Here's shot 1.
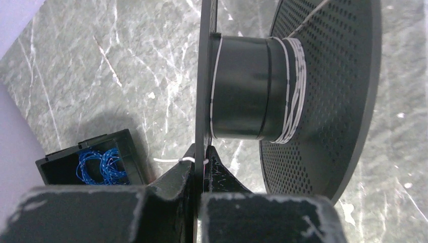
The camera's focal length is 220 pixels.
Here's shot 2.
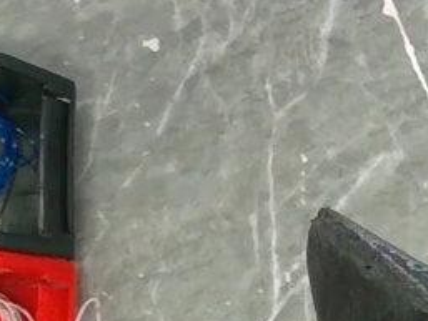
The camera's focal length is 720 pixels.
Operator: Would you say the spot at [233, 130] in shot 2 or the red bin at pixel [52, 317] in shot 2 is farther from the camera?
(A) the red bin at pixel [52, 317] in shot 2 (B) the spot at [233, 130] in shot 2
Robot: B
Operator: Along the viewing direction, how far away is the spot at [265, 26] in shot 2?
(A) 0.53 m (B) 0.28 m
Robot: A
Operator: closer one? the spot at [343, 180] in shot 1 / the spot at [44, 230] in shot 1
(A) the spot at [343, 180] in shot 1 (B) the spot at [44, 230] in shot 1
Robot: B
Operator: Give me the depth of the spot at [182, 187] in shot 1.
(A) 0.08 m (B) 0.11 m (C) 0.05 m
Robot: A
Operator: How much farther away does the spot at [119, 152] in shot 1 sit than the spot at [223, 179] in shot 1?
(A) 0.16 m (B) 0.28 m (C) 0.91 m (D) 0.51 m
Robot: B
